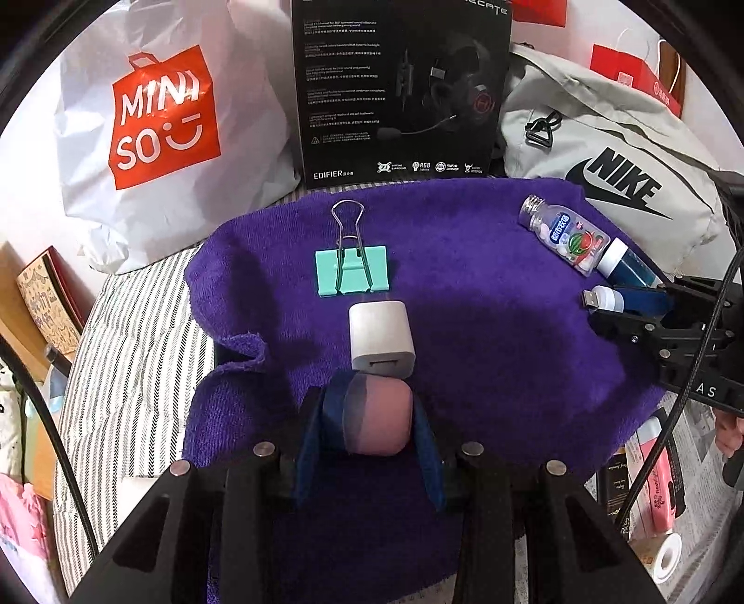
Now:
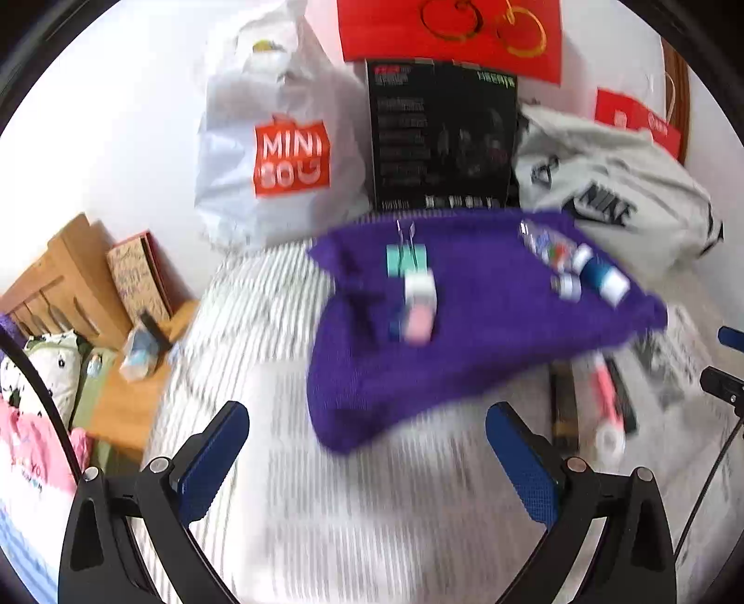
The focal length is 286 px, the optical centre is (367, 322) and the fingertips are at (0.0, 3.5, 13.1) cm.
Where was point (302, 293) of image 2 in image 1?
[184, 345]
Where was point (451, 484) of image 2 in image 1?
out of view
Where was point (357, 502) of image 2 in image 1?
out of view
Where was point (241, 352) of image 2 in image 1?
[112, 454]
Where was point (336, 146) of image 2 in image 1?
[226, 85]
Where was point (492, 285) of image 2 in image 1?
[499, 307]
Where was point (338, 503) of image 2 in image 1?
out of view
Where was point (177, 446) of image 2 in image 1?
out of view
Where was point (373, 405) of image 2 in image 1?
out of view
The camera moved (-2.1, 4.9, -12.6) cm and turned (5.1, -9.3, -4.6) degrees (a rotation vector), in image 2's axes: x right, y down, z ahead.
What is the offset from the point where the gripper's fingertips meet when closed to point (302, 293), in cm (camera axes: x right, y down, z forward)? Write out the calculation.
Match in image 1: (184, 345)
Lens distortion: too large to triangulate
Estimated depth: about 29.5 cm
Right of the camera: about -6.9 cm
Down from the camera: about -3.1 cm
From the fingertips = (right, down, depth) - fingertips = (-6.9, -3.1, 29.5) - (0.0, 3.5, 13.1) = (-6.9, -6.6, 16.4) cm
Is that point where the fingertips would close? no
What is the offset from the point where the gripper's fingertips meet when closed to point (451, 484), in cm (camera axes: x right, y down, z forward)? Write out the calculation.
Match in image 1: out of view, so can't triangulate
Estimated depth: about 15.5 cm
Right of the camera: about 5.3 cm
Down from the camera: about 10.2 cm
From the fingertips = (right, down, depth) - fingertips = (5.3, 10.2, 15.5) - (0.0, 3.5, 13.1) = (5.3, 6.7, 2.4) cm
Is that point where the fingertips would close? no
